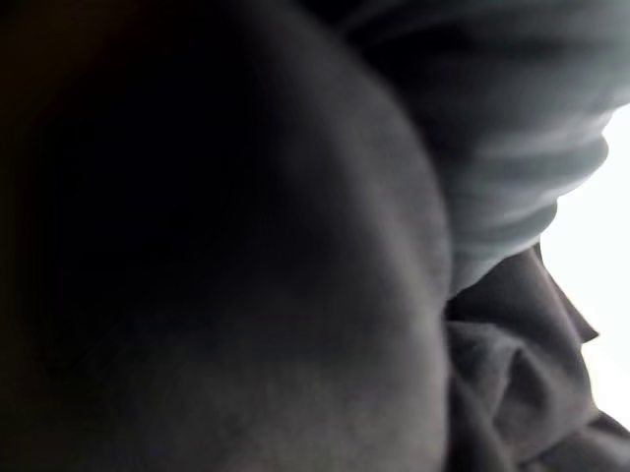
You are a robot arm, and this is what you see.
sensor-to-spot at (387, 364) distance	78 mm
camera range to the spot at (236, 442)	61 mm
the spot at (236, 442) ↔ the spot at (321, 376) distance	21 mm
the spot at (321, 376) observed depth	68 mm
